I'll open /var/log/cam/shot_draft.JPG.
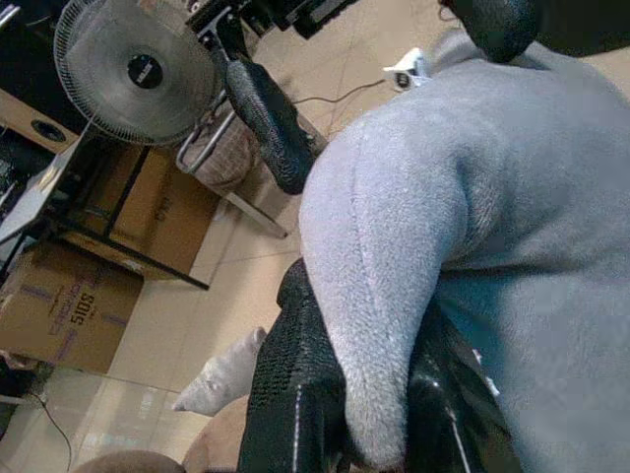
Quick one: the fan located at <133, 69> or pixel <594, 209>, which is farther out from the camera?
The fan located at <133, 69> is further.
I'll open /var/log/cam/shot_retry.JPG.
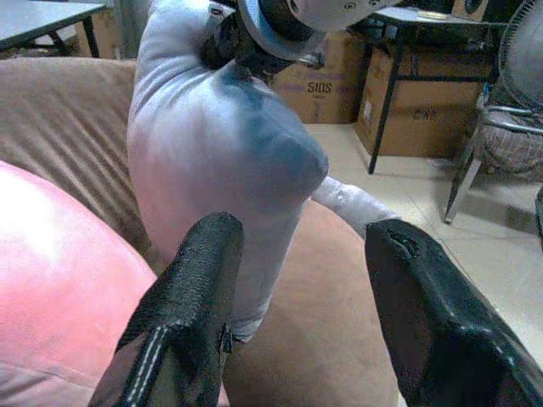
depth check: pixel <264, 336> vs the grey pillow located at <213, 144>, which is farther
It's pixel <264, 336>.
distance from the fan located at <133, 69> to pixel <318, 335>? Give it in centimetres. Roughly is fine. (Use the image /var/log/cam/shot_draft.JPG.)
roughly 129cm
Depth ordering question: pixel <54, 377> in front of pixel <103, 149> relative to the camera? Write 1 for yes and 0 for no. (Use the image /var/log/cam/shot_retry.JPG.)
1
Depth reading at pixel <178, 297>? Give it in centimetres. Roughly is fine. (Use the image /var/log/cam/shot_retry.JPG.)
Its depth is about 6cm.
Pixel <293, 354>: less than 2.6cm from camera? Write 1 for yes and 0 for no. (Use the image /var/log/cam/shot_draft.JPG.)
0
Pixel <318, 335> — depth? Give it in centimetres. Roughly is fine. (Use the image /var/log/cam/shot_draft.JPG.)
Depth: 6cm.
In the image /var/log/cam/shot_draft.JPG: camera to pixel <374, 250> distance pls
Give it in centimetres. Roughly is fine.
6cm or so.
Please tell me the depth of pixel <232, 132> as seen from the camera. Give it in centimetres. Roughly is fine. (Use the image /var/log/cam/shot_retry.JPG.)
I'd say 26cm.
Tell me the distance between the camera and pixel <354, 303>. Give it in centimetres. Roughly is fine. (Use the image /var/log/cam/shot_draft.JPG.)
Approximately 6cm.
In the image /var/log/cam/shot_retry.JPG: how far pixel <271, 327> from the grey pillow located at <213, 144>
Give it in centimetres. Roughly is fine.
Straight line: 37cm.
